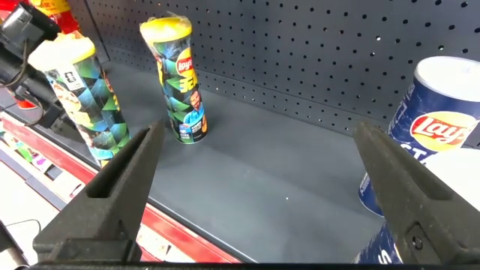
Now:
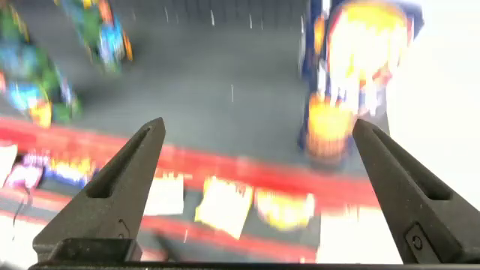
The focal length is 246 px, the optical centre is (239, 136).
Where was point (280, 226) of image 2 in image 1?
out of view
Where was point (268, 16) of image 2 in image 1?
[340, 122]
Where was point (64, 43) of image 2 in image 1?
[155, 102]
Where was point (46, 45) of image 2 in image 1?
[142, 100]
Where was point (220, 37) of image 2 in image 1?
[288, 132]
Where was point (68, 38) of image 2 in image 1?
[160, 98]
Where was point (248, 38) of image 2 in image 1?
[315, 141]
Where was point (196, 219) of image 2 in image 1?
out of view
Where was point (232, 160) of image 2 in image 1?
out of view
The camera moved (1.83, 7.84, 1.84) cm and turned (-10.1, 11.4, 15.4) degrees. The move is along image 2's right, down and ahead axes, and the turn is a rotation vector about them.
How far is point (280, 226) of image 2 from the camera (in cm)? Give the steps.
Match in image 1: out of view, so can't triangulate
Estimated depth ≈ 65.0 cm
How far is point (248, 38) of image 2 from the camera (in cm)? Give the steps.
Match in image 1: (315, 141)
Lens distortion: small
Corrected for the turn = (315, 141) rotated by (10.1, -11.4, -15.4) degrees = (258, 85)
Shift in y = 85 - 38 = 47 px
Pixels from centre = 85 - 136 = -51 px
Depth = (focal length * move down - pixels from centre * move ahead) / shift = (246 * 7.84 - (-51) * 1.84) / 47 = (1928.64 - (-93.84)) / 47 = 2022.48 / 47 = 43.0 cm
